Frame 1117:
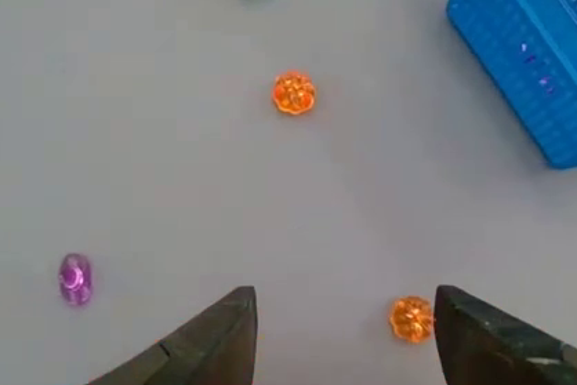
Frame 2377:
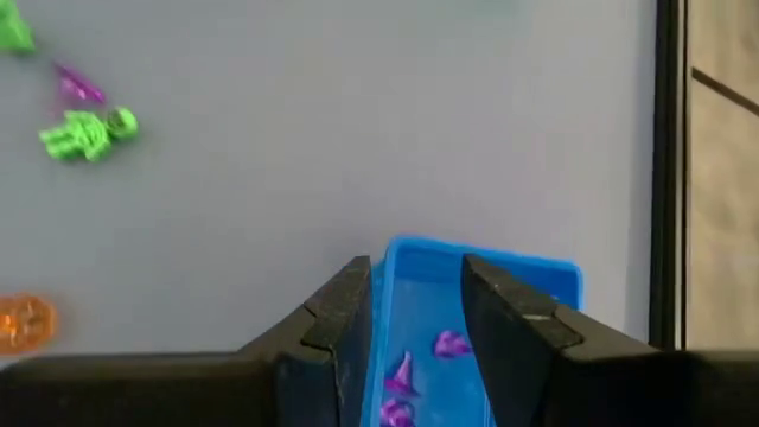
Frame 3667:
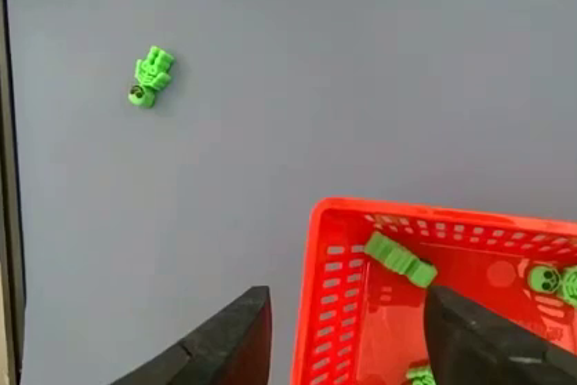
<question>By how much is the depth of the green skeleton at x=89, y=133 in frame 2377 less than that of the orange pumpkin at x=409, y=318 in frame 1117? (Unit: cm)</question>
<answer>7.1 cm</answer>
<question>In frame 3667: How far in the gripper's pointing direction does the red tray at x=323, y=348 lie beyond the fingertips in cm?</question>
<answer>~6.5 cm</answer>
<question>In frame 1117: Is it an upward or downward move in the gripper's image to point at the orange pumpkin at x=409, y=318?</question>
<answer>down</answer>
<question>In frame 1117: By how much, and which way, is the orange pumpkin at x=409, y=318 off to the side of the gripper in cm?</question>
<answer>4.2 cm to the right</answer>
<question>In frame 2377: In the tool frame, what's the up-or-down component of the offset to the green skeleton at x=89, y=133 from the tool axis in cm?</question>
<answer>3.1 cm up</answer>
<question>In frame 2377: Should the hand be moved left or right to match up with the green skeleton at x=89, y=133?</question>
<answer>left</answer>
